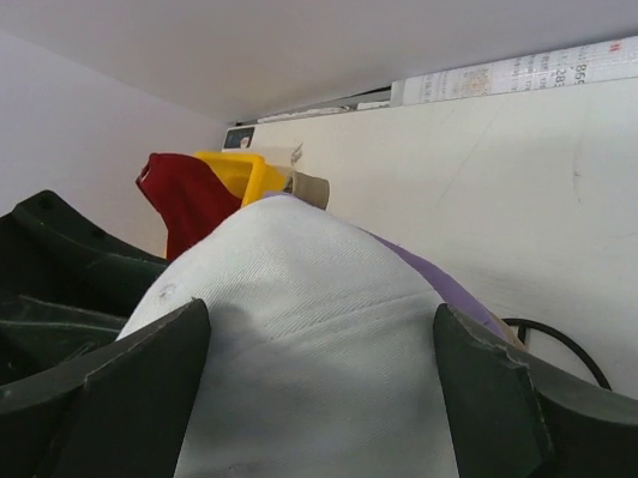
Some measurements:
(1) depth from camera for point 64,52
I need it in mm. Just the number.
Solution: 727
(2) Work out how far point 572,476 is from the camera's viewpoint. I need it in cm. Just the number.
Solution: 5.9
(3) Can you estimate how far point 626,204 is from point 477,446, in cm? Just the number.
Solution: 24.7
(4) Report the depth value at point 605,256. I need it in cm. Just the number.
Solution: 28.2
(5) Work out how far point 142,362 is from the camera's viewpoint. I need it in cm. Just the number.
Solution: 10.0
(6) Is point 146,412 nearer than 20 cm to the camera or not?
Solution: yes
